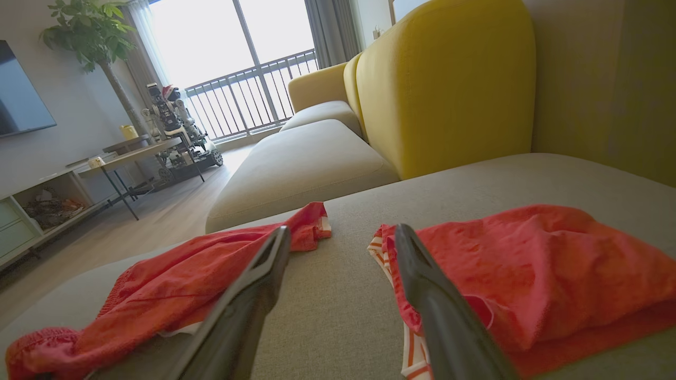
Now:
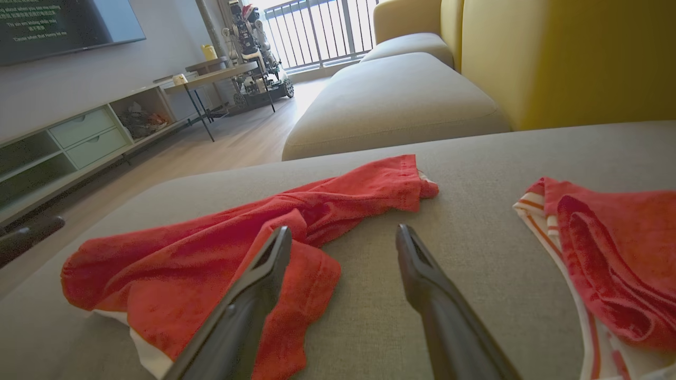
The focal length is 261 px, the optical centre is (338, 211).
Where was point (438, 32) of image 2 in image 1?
[346, 100]
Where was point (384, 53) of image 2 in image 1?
[299, 122]
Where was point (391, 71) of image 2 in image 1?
[304, 139]
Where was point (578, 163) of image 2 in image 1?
[420, 206]
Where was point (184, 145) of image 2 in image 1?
[103, 228]
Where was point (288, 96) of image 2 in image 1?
[217, 164]
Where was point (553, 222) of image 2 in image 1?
[386, 257]
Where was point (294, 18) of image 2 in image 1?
[216, 94]
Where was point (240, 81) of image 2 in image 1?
[164, 155]
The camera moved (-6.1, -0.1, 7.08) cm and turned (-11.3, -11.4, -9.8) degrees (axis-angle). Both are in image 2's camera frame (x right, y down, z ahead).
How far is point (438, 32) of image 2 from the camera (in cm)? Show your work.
Match in image 1: (346, 100)
Lens distortion: small
Without the rotation = (346, 100) rotated by (11.3, 11.4, 9.8) degrees = (430, 36)
Disparity in x = 430 - 438 = -8 px, too small to triangulate
Depth ≈ 231.0 cm
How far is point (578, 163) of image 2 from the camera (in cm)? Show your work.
Match in image 1: (420, 206)
Lens distortion: too large to triangulate
Depth ≈ 27.5 cm
